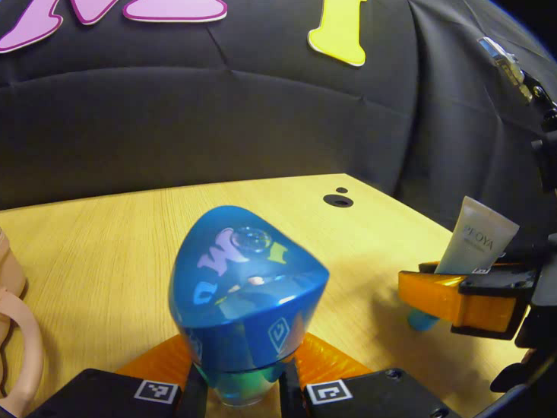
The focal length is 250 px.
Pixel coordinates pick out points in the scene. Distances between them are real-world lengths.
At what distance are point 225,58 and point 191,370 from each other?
0.415 meters

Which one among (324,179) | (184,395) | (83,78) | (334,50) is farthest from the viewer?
(324,179)

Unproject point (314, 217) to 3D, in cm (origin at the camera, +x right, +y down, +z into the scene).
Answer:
(5.8, 1.6, 39.0)

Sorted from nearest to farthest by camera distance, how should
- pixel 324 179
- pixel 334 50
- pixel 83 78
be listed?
pixel 83 78
pixel 334 50
pixel 324 179

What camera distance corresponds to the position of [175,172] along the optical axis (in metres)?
0.396

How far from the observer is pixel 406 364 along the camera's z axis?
157mm

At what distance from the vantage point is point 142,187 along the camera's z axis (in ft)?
1.249

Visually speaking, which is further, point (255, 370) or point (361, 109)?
point (361, 109)

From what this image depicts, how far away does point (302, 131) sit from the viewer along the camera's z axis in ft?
1.523

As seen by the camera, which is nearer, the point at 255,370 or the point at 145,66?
the point at 255,370

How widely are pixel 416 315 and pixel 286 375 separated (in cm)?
18.3

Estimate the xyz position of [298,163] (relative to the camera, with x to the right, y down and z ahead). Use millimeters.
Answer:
(43, -108, 513)

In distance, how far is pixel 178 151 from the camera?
0.372 m

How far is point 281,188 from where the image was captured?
47.1cm

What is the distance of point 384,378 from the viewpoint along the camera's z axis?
65 millimetres

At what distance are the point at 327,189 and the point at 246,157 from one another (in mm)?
181

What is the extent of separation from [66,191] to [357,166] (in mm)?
629

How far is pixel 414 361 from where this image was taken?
0.159 meters

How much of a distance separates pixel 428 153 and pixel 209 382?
2.571 feet

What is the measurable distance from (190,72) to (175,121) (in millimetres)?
91

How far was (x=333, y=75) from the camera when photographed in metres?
0.417

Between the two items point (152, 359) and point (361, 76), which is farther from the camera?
point (361, 76)

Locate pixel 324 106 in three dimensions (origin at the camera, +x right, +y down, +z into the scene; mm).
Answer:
(97, -232, 447)
